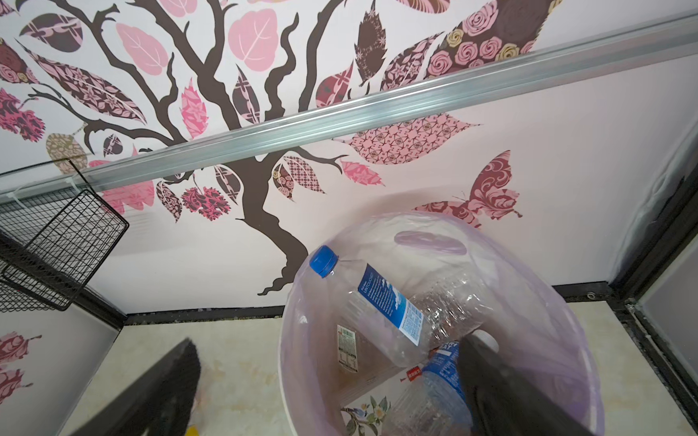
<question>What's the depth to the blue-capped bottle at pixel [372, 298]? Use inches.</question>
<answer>About 12 inches from the camera.</answer>
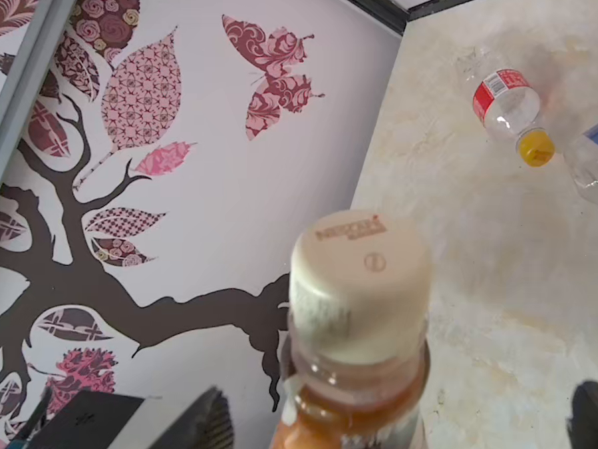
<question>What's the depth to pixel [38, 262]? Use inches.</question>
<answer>About 25 inches from the camera.</answer>
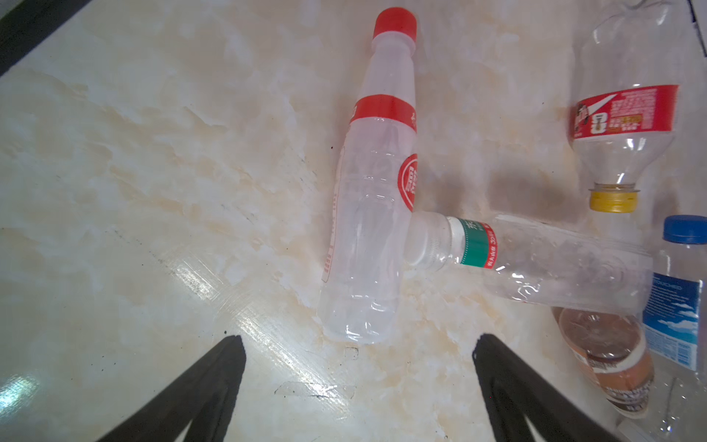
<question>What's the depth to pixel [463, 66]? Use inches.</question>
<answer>About 8 inches from the camera.</answer>
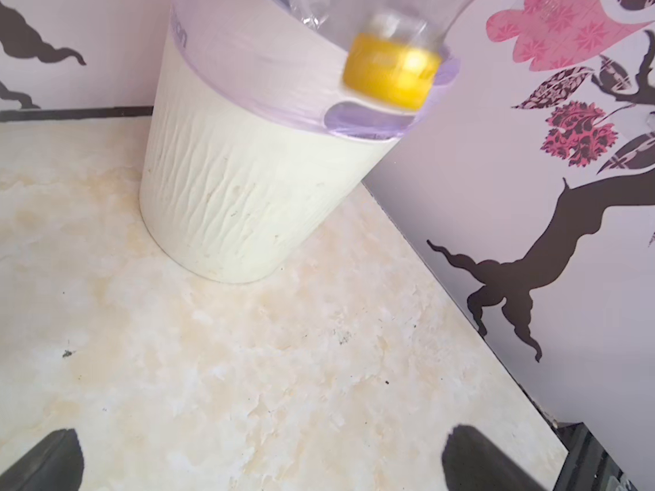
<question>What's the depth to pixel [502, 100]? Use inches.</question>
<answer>About 26 inches from the camera.</answer>
